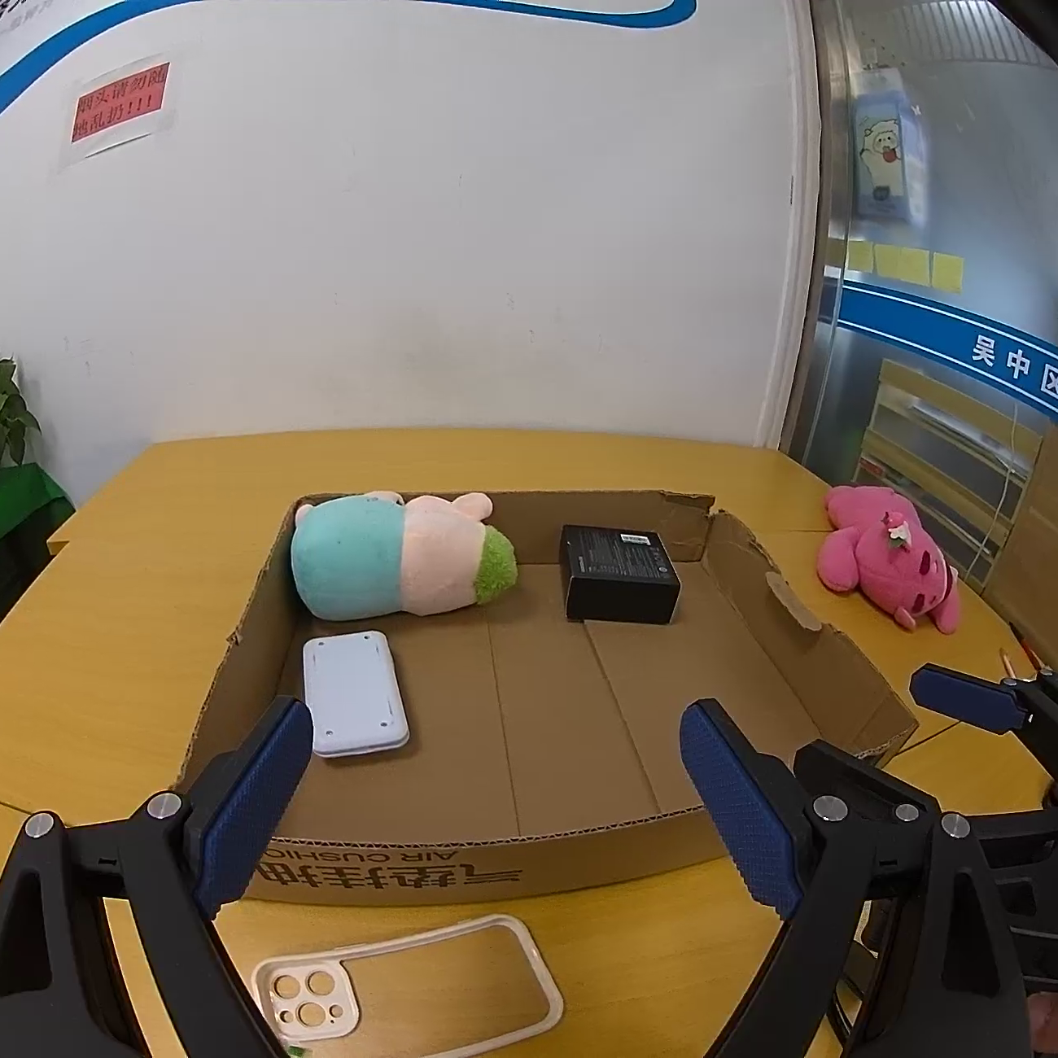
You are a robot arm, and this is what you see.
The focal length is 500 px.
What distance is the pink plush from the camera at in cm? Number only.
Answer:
46.8
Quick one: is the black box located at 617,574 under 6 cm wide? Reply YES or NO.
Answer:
NO
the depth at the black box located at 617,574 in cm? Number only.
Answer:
43.1
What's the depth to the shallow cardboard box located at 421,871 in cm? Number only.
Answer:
19.5
